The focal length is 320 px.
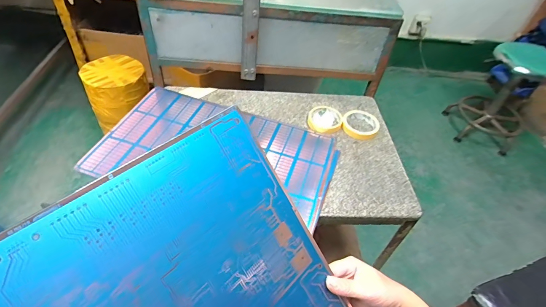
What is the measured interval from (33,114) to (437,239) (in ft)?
6.01

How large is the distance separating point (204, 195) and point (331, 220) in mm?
399

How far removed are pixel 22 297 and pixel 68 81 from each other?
1.74 meters

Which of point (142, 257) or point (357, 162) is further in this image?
point (357, 162)

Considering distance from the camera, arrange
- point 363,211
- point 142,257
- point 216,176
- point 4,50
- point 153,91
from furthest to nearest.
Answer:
point 4,50, point 153,91, point 363,211, point 216,176, point 142,257

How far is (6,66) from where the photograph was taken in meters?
1.77

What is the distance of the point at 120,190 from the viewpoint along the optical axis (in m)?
0.27

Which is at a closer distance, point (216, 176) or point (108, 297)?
point (108, 297)

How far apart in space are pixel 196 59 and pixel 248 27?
0.586 ft

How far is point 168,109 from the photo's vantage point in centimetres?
81.5

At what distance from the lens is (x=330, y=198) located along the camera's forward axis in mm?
682

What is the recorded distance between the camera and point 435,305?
110.6 centimetres

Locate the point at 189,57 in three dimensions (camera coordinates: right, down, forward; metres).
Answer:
(-0.220, -0.253, 0.840)

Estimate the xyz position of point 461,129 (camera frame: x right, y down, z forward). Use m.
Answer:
(1.124, -0.142, 1.906)

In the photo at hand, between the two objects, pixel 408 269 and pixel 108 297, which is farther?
pixel 408 269

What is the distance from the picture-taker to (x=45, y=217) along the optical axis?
242 millimetres

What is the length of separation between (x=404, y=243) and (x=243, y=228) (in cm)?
103.3

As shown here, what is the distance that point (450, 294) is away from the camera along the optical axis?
1107mm

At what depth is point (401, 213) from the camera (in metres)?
0.68

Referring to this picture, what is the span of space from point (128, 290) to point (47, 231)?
78 mm

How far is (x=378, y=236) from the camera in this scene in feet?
3.89

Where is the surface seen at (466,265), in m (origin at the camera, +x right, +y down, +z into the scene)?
(0.728, 0.421, 1.204)

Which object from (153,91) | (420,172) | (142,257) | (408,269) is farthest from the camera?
(420,172)
